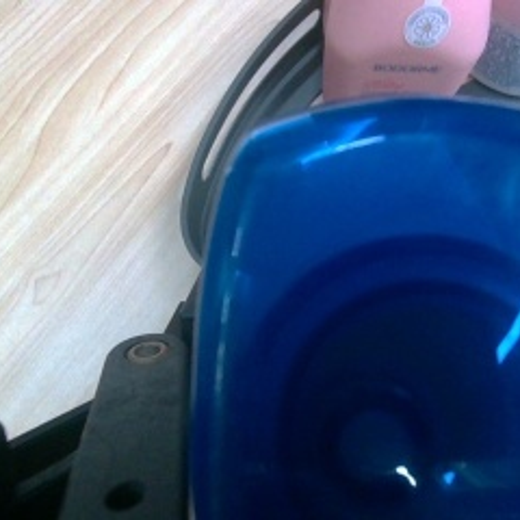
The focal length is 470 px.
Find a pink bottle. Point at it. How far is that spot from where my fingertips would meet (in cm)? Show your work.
Where the fingertips would meet: pixel (339, 291), depth ≈ 11.4 cm
Pink bottle: pixel (401, 44), depth ≈ 18.8 cm
Forward = object depth - fingertip depth = 18.8 - 11.4 = 7.4 cm
Right of the fingertips ≈ 3.2 cm
Down from the fingertips ≈ -9.4 cm
Straight-line distance = √(forward² + right² + down²) = √(7.4² + 3.2² + (-9.4)²) = 12.4 cm
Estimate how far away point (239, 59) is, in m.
0.274
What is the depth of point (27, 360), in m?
0.244
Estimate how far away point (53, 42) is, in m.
0.276
